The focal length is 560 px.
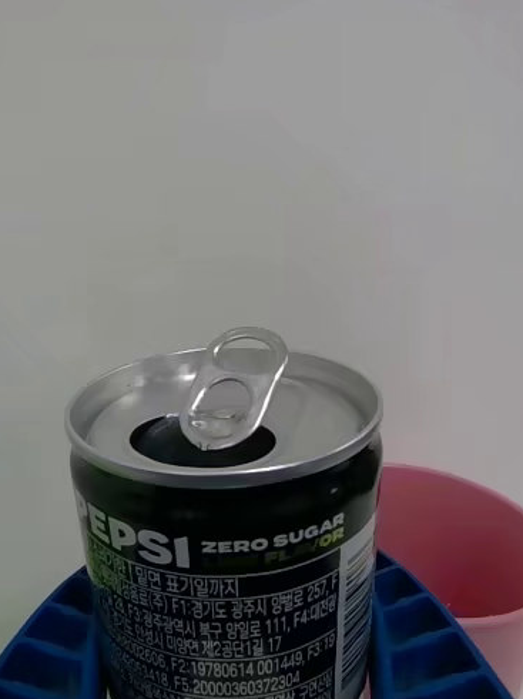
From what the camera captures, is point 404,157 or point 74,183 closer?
point 74,183

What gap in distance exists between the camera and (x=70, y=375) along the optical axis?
0.923ft

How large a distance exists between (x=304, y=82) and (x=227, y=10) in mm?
54

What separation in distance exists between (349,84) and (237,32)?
7.5 cm

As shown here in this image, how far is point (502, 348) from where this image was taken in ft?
1.539

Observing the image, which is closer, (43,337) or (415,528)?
(43,337)

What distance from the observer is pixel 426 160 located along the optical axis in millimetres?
371

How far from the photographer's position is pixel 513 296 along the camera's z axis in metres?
0.457

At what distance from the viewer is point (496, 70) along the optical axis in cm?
38.2

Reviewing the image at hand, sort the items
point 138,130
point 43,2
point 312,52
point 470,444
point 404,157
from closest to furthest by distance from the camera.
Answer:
point 43,2
point 138,130
point 312,52
point 404,157
point 470,444

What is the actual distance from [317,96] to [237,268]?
0.104 m

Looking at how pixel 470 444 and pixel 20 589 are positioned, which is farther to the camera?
pixel 470 444

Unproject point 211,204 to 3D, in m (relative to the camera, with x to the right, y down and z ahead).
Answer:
(-0.026, -0.076, 0.300)

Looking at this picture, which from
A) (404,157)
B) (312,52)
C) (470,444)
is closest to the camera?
(312,52)

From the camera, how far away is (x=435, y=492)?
15.88 inches

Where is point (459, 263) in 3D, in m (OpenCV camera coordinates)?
(0.143, -0.062, 0.414)

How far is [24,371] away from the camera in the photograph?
0.269m

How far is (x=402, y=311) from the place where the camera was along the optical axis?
0.396 m

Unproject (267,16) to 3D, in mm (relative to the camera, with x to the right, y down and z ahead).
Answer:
(3, -166, 292)

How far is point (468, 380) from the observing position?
0.457m

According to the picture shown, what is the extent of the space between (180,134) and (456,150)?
19.8 cm

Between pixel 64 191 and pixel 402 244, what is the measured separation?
0.219 meters

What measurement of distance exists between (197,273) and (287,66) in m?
0.118
